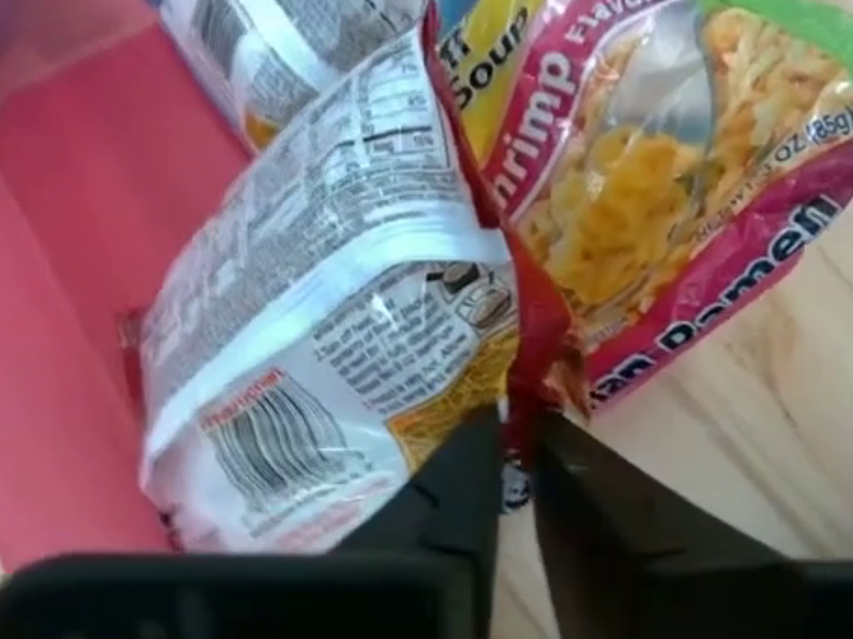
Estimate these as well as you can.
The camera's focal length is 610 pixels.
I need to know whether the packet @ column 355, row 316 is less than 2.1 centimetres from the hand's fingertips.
no

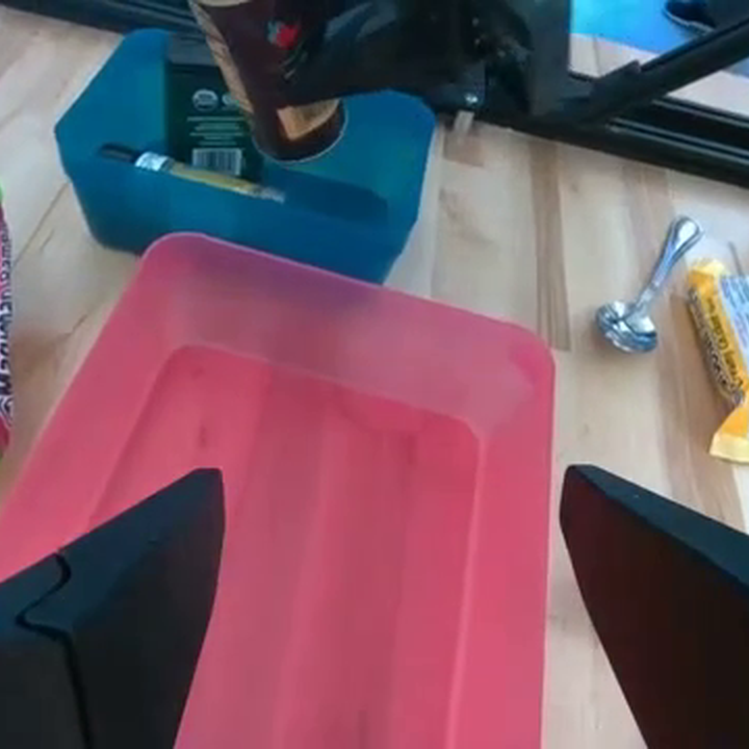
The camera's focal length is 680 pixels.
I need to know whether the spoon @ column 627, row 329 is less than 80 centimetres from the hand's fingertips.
yes

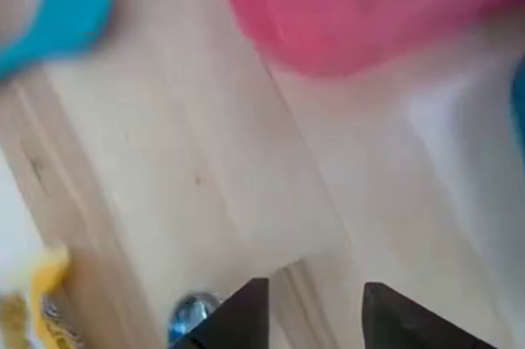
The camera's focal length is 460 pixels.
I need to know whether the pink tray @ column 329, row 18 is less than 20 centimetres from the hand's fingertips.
yes

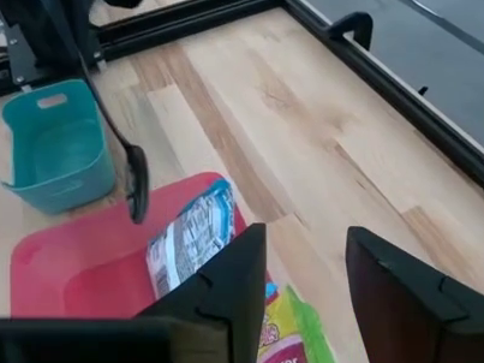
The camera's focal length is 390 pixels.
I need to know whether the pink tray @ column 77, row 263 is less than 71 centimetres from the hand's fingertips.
yes

